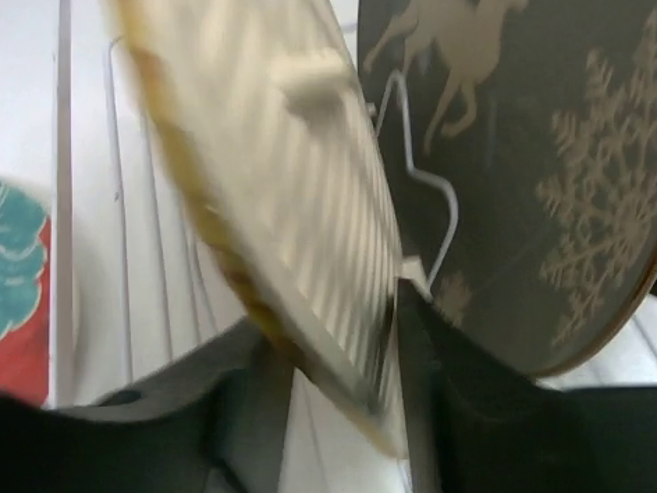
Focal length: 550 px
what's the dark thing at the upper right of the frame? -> dark plate with animal and snowflake designs
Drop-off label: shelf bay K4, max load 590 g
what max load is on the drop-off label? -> 590 g
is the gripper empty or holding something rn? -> holding something
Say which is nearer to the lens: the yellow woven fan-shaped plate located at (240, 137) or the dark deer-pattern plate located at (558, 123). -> Should be the yellow woven fan-shaped plate.
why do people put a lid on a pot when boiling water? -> It traps heat so the water boils faster.
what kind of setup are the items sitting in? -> They're in a white wire rack against a pale background.
